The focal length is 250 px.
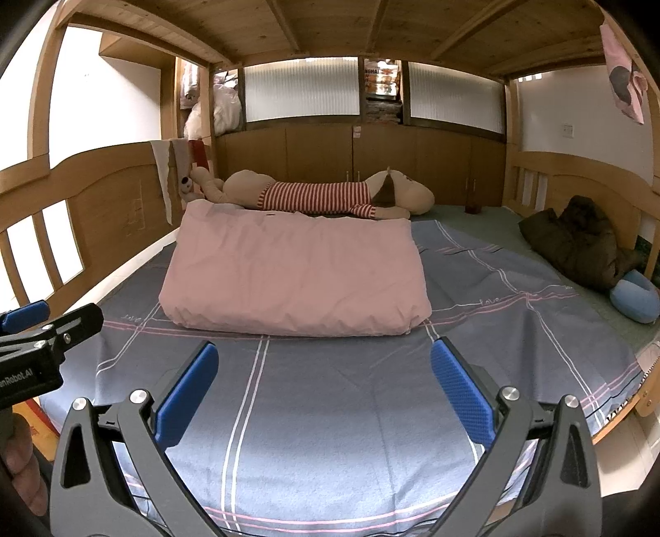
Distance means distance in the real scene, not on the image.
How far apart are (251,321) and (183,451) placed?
9.93 inches

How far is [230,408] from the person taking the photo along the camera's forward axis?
0.315 metres

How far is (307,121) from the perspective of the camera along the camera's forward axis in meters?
1.339

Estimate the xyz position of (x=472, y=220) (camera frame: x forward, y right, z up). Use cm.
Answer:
(111.9, 73.7, 24.7)

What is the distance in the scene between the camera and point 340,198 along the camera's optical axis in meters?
1.168

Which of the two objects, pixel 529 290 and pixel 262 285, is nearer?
pixel 262 285

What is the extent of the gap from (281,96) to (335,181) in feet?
2.124

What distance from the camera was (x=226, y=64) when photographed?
104.1cm

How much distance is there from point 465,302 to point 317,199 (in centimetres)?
85.2

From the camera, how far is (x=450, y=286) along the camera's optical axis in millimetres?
582

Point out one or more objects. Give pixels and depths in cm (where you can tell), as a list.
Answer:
- folded pink quilt [293, 273]: 45.6 cm
- dark olive jacket [578, 240]
- long plush dog [314, 196]: 117.5 cm
- blue neck pillow [635, 298]
- blue-grey checked sheet [330, 413]: 31.3 cm

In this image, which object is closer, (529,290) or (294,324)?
(294,324)

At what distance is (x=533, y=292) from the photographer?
51.6 cm

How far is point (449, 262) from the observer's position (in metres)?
0.704

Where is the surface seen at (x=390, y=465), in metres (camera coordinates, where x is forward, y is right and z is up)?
(0.235, 0.077, -0.238)

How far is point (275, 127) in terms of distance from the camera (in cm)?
131.5

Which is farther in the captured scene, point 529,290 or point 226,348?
point 529,290

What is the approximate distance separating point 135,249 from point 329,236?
2.596 ft
